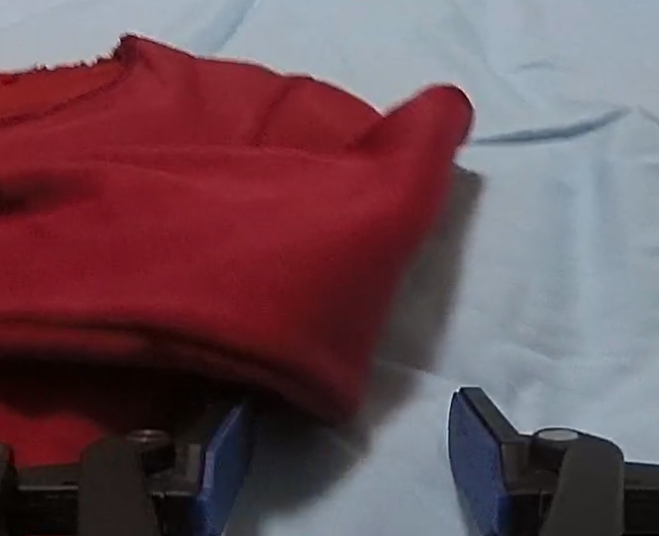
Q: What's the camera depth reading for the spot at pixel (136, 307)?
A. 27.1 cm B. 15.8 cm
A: B.
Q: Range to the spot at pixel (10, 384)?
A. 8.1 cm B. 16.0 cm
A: B.
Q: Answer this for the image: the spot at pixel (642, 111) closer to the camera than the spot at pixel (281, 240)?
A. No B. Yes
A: A.
